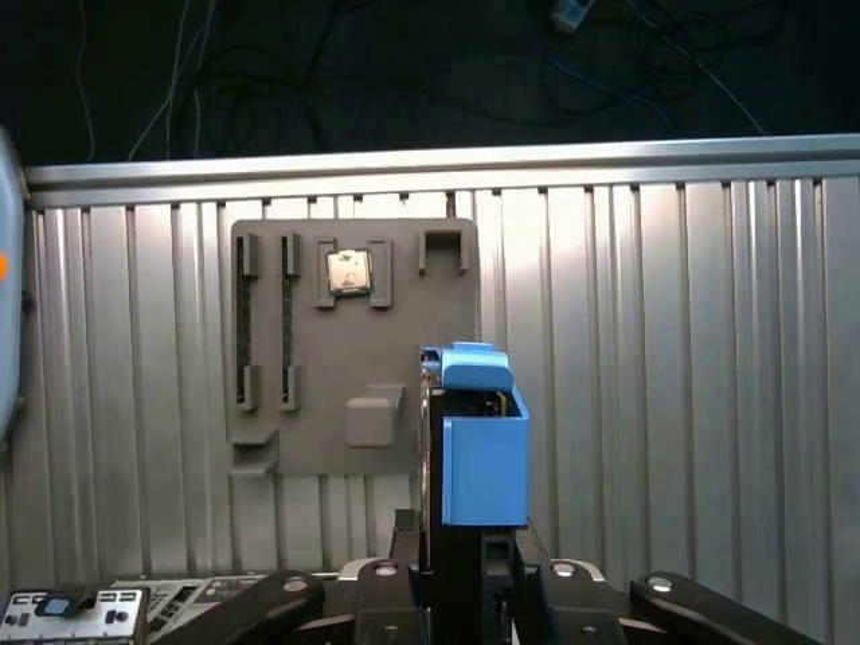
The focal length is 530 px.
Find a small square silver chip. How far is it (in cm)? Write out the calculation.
Location: (350, 272)
Edges: (348, 250), (348, 293)
Apparent span = 293 - 250 = 43 px
Real span: about 3.5 cm
Distance from the camera = focal length * real span / apparent span = 530 * 3.5 / 43 = 43.1 cm
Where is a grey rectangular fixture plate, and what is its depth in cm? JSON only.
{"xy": [309, 403], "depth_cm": 45.3}
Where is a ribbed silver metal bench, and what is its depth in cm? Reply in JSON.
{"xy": [699, 403], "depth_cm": 46.0}
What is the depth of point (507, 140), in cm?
129.5
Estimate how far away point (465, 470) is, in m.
0.114
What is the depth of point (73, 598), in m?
0.327
